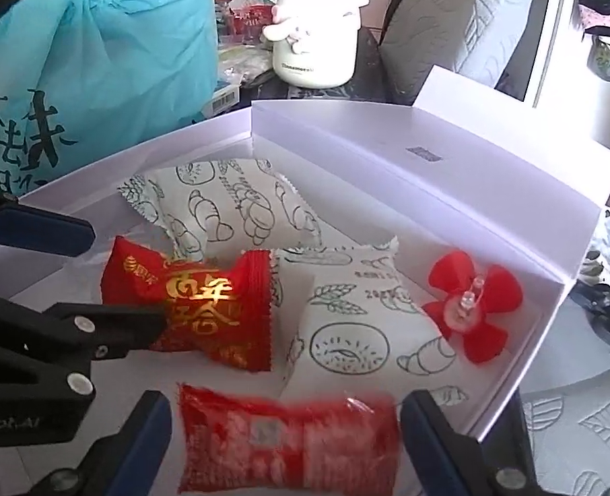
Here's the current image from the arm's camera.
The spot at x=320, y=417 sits 11 centimeters from the camera.
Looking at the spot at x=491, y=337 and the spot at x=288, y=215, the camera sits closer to the spot at x=491, y=337.
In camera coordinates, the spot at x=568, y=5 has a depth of 122 centimeters.
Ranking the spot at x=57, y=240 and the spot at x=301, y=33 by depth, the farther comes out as the spot at x=301, y=33.
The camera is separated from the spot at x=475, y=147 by 32 centimeters.
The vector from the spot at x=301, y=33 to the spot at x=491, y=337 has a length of 36 centimeters.
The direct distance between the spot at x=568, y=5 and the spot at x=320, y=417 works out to 187 centimeters.
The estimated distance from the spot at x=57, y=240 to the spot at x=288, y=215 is 12 centimeters.
